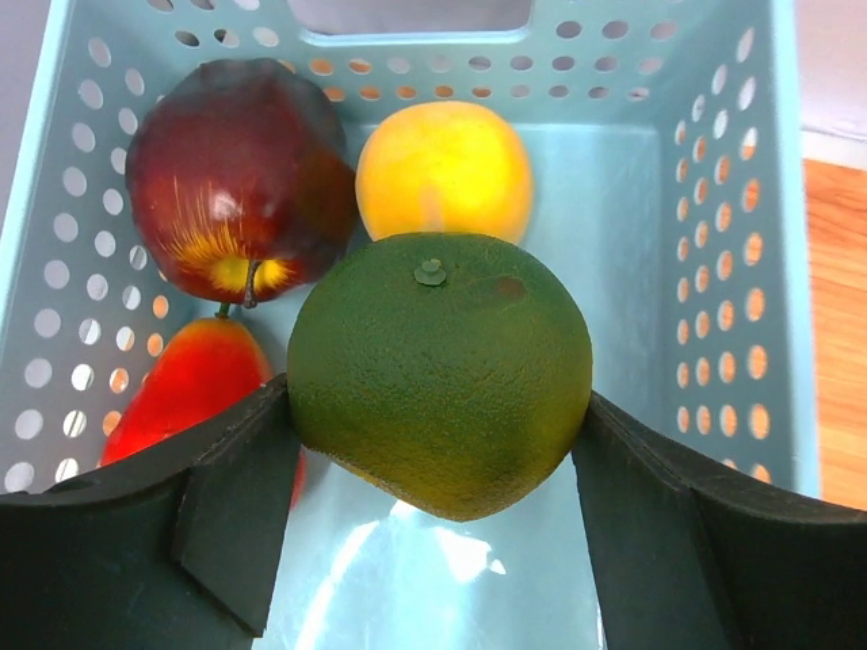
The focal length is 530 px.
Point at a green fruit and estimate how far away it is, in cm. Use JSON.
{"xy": [440, 373], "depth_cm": 10.5}
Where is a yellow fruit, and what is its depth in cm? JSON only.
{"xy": [443, 168], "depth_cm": 15.7}
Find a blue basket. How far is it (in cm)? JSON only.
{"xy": [652, 109], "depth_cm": 20.0}
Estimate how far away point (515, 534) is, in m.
0.196
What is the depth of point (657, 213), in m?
0.207
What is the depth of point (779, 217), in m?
0.125
